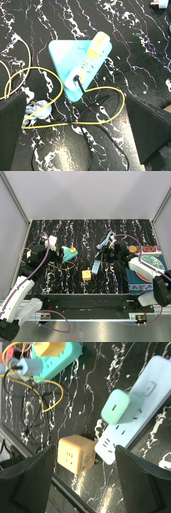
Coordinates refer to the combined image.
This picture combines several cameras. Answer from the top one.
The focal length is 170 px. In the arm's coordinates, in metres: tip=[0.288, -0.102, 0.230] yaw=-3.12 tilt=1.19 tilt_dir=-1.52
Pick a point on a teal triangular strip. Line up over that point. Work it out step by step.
Teal triangular strip: pixel (70, 60)
Spot straight below the gripper: (85, 117)
Gap right in the image ~ -0.029 m
Gap up in the image ~ 0.109 m
Image right, in the arm's axes = (cos(yaw), sin(yaw)) = (cos(-3.12), sin(-3.12)) = (-1.000, -0.022)
Image up, in the arm's axes = (-sin(yaw), cos(yaw)) = (0.022, -1.000)
Move = gap right * image right + gap up * image up = -0.029 * (-1.000, -0.022) + 0.109 * (0.022, -1.000) = (0.031, -0.108) m
Goal = tip + move = (0.288, -0.102) + (0.031, -0.108) = (0.319, -0.210) m
Length of the move = sqrt(0.031**2 + (-0.108)**2) = 0.112 m
Lined up already (within 0.02 m)? 0.112 >= 0.02, so no
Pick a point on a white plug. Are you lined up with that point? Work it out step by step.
White plug: pixel (74, 78)
Spot straight below the gripper: (85, 117)
Gap right in the image ~ -0.016 m
Gap up in the image ~ 0.058 m
Image right, in the arm's axes = (cos(yaw), sin(yaw)) = (cos(-3.12), sin(-3.12)) = (-1.000, -0.022)
Image up, in the arm's axes = (-sin(yaw), cos(yaw)) = (0.022, -1.000)
Move = gap right * image right + gap up * image up = -0.016 * (-1.000, -0.022) + 0.058 * (0.022, -1.000) = (0.017, -0.058) m
Goal = tip + move = (0.288, -0.102) + (0.017, -0.058) = (0.305, -0.160) m
Length of the move = sqrt(0.017**2 + (-0.058)**2) = 0.060 m
Lined up (within 0.02 m)? 0.060 >= 0.02, so no
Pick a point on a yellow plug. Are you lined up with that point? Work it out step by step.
Yellow plug: pixel (97, 43)
Spot straight below the gripper: (85, 117)
Gap right in the image ~ 0.026 m
Gap up in the image ~ 0.124 m
Image right, in the arm's axes = (cos(yaw), sin(yaw)) = (cos(-3.12), sin(-3.12)) = (-1.000, -0.022)
Image up, in the arm's axes = (-sin(yaw), cos(yaw)) = (0.022, -1.000)
Move = gap right * image right + gap up * image up = 0.026 * (-1.000, -0.022) + 0.124 * (0.022, -1.000) = (-0.023, -0.125) m
Goal = tip + move = (0.288, -0.102) + (-0.023, -0.125) = (0.265, -0.227) m
Length of the move = sqrt((-0.023)**2 + (-0.125)**2) = 0.127 m
Lined up (within 0.02 m)? 0.127 >= 0.02, so no
